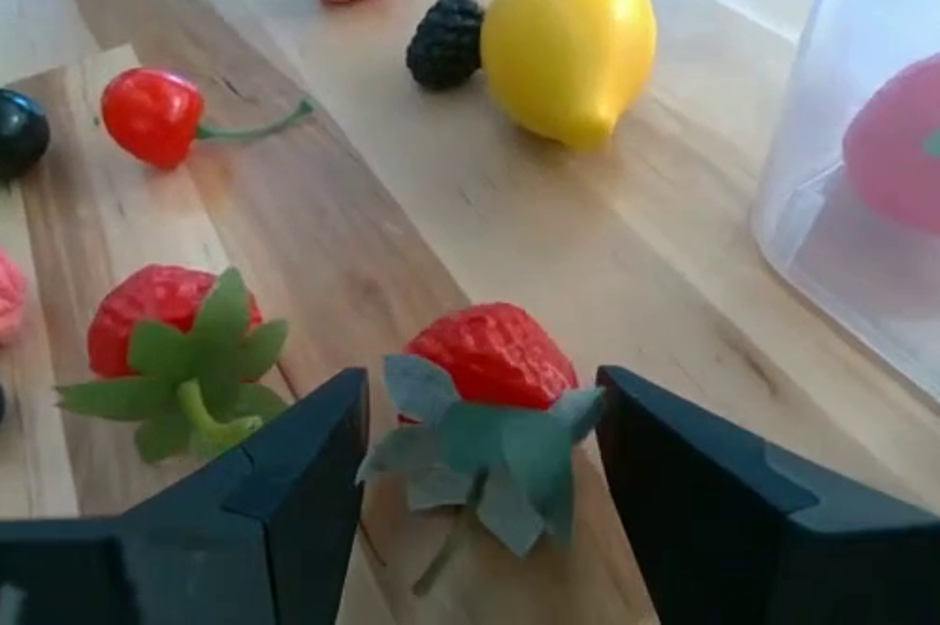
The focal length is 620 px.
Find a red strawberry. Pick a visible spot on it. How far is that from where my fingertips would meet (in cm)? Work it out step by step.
Where the fingertips would meet: at (490, 390), depth ≈ 10.9 cm
Red strawberry: at (162, 292), depth ≈ 10.5 cm
Forward = object depth - fingertip depth = 10.5 - 10.9 = -0.4 cm
Right of the fingertips ≈ -5.7 cm
Down from the fingertips ≈ -1.7 cm
Total distance = √(forward² + right² + down²) = √((-0.4)² + (-5.7)² + (-1.7)²) = 6.0 cm
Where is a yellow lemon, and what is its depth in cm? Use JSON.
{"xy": [567, 23], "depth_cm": 13.9}
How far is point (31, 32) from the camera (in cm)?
22.5
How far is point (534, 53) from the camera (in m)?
0.142
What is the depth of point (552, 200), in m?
0.153
